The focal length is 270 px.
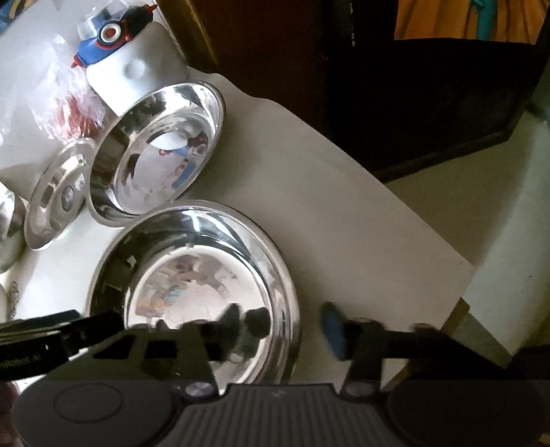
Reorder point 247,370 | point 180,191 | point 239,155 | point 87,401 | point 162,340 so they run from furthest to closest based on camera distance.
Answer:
point 239,155, point 180,191, point 247,370, point 162,340, point 87,401

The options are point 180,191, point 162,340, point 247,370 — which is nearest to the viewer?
point 162,340

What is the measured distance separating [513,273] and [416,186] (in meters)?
0.486

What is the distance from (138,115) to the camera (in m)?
0.247

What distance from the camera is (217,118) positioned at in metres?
0.215

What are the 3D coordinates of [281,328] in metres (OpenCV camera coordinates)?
(0.004, 0.058, 0.144)

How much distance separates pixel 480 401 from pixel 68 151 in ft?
1.449

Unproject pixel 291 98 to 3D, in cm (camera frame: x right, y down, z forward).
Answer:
(2.8, -21.7, 43.5)

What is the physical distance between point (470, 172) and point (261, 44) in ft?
3.049

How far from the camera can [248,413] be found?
0.147 feet

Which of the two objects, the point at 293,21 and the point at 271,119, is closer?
the point at 271,119

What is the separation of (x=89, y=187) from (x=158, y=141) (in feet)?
0.287

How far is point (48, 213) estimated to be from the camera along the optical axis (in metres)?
0.283

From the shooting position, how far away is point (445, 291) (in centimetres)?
16.2

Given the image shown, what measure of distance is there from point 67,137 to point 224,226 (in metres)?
0.289

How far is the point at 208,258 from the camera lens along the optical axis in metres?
0.200

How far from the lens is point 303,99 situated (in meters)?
0.457

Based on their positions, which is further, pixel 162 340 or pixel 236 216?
pixel 236 216

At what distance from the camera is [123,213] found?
0.228 meters

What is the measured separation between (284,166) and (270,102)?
0.261 feet

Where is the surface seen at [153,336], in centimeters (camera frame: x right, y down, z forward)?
(-4.1, 3.7, 7.9)

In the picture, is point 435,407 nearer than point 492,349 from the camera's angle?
Yes

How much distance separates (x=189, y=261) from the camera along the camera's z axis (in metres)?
0.202
